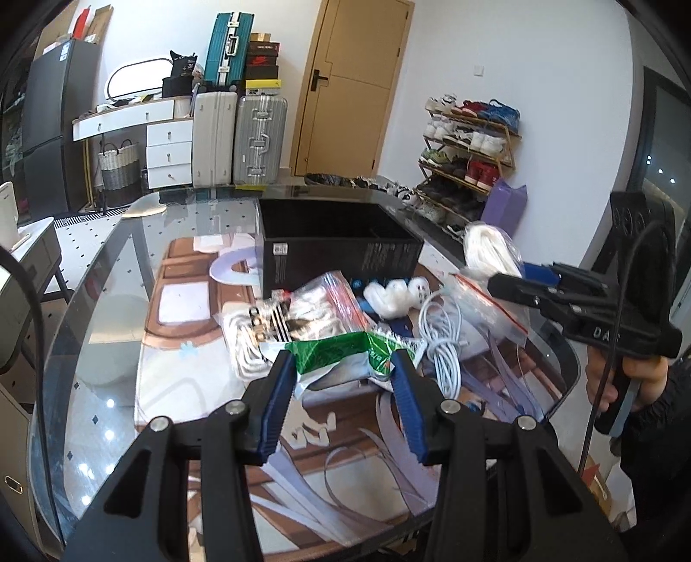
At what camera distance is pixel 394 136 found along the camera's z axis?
230.5 cm

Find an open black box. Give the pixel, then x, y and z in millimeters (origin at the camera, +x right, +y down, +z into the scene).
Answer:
(337, 247), at (-6, -39, 255)

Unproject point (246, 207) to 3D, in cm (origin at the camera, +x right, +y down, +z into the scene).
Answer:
(-19.6, -16.0, 49.1)

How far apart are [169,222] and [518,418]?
1.667 ft

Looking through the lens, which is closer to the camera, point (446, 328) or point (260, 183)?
point (446, 328)

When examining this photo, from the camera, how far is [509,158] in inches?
49.12

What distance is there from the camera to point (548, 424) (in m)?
0.189

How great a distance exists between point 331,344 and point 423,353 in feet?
0.456

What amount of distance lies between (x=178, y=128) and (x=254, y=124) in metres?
0.549

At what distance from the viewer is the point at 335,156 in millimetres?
2384

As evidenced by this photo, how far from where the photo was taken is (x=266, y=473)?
0.135 m

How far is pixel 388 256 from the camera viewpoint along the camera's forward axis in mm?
285

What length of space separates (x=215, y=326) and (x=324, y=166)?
8.209 ft

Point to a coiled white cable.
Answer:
[441,346]

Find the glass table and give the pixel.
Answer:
(108, 311)

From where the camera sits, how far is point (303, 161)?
7.511 feet

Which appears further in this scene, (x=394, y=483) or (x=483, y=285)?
(x=483, y=285)

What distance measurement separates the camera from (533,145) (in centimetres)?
113.7

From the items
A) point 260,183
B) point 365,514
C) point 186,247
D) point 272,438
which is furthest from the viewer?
point 260,183

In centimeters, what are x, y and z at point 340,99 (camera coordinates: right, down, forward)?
(-3.1, -173.1, 200.6)
